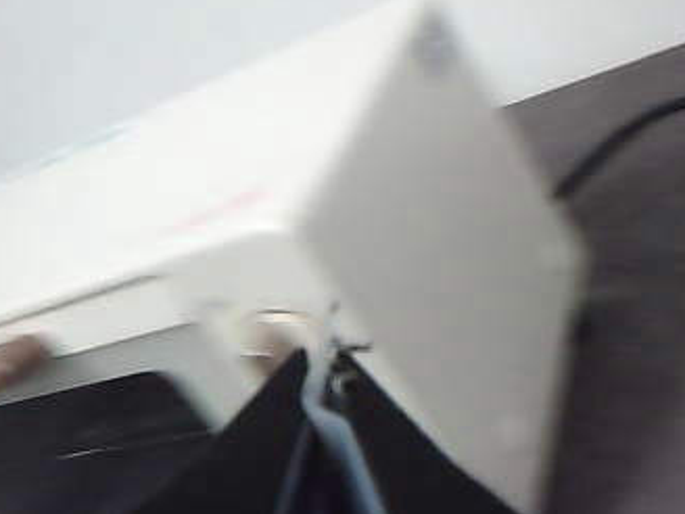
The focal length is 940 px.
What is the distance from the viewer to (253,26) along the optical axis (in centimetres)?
79.6

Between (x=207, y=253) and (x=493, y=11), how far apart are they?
495 mm

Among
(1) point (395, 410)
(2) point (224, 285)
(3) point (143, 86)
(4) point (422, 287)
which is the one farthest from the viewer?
(3) point (143, 86)

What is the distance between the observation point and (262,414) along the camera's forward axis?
0.352 feet

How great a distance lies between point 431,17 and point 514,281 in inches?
5.08

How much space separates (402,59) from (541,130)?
14.05 inches

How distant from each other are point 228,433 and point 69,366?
0.975 feet

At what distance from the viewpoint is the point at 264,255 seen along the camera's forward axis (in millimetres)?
308

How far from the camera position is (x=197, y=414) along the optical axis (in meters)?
0.37

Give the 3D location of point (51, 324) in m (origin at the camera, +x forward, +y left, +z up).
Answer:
(0.369, 0.114, -0.026)

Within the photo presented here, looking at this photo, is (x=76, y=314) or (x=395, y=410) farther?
(x=76, y=314)

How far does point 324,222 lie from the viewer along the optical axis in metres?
0.32

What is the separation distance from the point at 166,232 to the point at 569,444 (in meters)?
0.22

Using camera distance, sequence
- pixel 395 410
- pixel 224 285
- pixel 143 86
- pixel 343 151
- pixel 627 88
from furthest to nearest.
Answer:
pixel 143 86
pixel 627 88
pixel 343 151
pixel 224 285
pixel 395 410

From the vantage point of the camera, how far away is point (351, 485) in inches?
4.01

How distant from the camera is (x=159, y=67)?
850mm

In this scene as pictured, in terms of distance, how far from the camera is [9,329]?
0.38m

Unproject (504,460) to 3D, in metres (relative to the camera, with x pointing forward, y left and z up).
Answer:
(0.393, -0.066, -0.083)

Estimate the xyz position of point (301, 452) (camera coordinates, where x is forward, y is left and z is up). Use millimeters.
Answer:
(104, 4, -21)

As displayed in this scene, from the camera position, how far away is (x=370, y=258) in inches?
13.45

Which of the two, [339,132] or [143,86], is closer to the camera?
[339,132]

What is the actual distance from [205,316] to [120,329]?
42 millimetres

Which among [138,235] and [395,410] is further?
[138,235]
